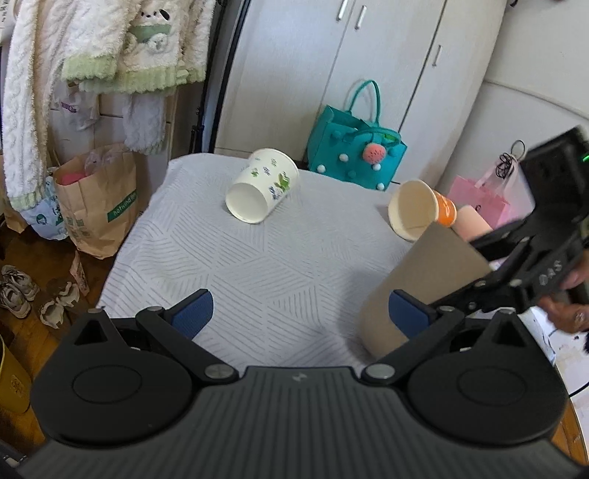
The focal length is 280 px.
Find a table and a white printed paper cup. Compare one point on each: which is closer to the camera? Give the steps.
Table: at (236, 273), depth ≈ 24.1 cm
White printed paper cup: at (261, 191), depth ≈ 28.1 cm
Comparison: 24.1 < 28.1
Closer: table
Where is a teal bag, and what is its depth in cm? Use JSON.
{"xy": [355, 154], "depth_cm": 82.5}
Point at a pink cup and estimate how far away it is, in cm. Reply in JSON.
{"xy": [473, 224], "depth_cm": 42.8}
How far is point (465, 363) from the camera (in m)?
0.055
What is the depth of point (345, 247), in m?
0.325
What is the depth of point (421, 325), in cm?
10.0
